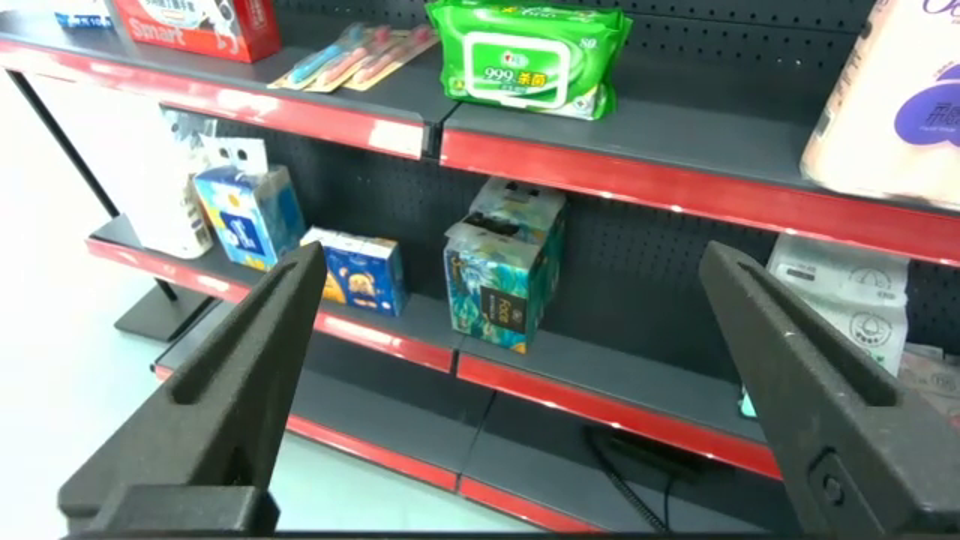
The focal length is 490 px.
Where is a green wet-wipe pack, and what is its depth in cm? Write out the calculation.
Position in the image: (531, 51)
Edge pixels: (443, 49), (611, 65)
Size in the image = √((611 - 443)² + (65 - 49)²) = 169 px
Physical size ≈ 17.8 cm
Depth = focal length · physical size / size in the image = 490 · 17.8 / 169 = 51.6 cm
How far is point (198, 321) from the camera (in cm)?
129.6
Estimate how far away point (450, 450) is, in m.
1.017
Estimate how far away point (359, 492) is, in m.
1.033
